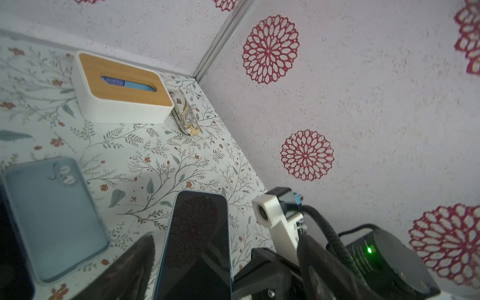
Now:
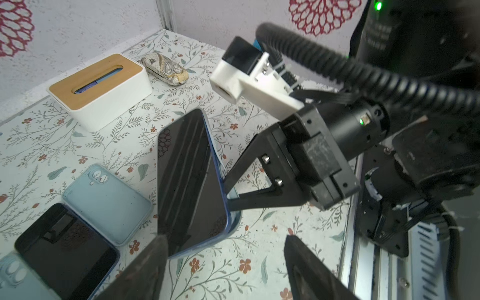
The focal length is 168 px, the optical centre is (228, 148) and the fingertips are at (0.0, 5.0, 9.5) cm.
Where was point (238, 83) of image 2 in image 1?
[278, 221]
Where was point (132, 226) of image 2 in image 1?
[71, 262]
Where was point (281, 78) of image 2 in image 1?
[296, 230]
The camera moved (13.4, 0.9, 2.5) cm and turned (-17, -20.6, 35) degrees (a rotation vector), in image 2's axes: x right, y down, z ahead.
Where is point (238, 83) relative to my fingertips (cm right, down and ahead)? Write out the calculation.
Same point in image 1: (278, 221)
Lens distortion: small
Corrected for the turn = (278, 221) rotated by (17, 20.6, -35) degrees = (373, 112)
Parallax in x = 373 - 238 = 135 px
Pixels from centre = 373 - 228 = 145 px
Depth = (focal length * move right - pixels from centre * move ahead) / parallax = (168 * 13.4 - 145 * 2.5) / 135 = (2251.2 - 362.5) / 135 = 1888.7 / 135 = 14.0 cm
Right of the camera ~ 0.8 cm
Down from the camera ~ -5.1 cm
From the fingertips = (right, down, depth) - fingertips = (0.8, -5.1, 14.0) - (0.0, 5.0, 9.5) = (0.8, -10.1, 4.5) cm
If I closed now, would that point be between the fingertips? no
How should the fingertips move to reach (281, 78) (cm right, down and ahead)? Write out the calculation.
Same point in image 1: (296, 230)
Lens distortion: small
Corrected for the turn = (296, 230) rotated by (17, 20.6, -35) degrees = (403, 108)
Parallax in x = 403 - 281 = 122 px
Pixels from centre = 403 - 228 = 175 px
Depth = (focal length * move right - pixels from centre * move ahead) / parallax = (168 * 13.4 - 175 * 2.5) / 122 = (2251.2 - 437.5) / 122 = 1813.7 / 122 = 14.9 cm
Right of the camera ~ 4.7 cm
Down from the camera ~ -5.8 cm
From the fingertips = (right, down, depth) - fingertips = (4.7, -5.8, 14.9) - (0.0, 5.0, 9.5) = (4.7, -10.8, 5.4) cm
If I closed now, would that point be between the fingertips? no
